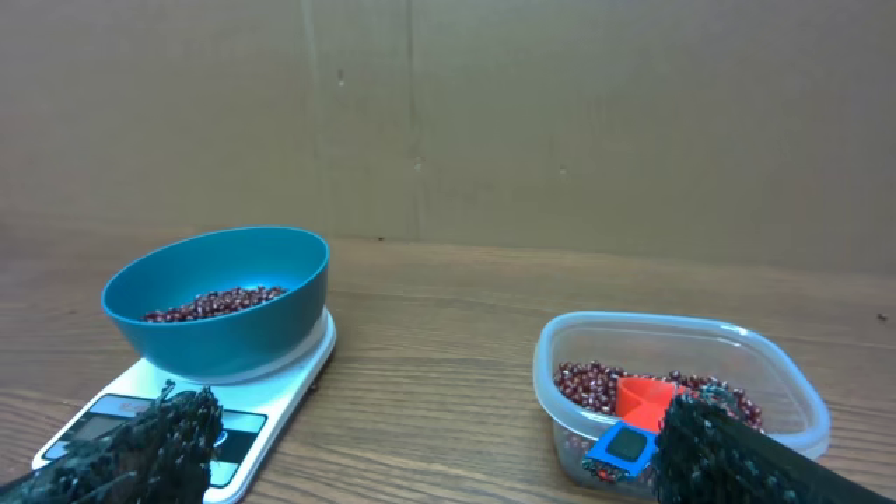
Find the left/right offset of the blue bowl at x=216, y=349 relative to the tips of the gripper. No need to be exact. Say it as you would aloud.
sixteen centimetres left
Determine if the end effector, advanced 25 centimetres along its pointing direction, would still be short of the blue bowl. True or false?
false
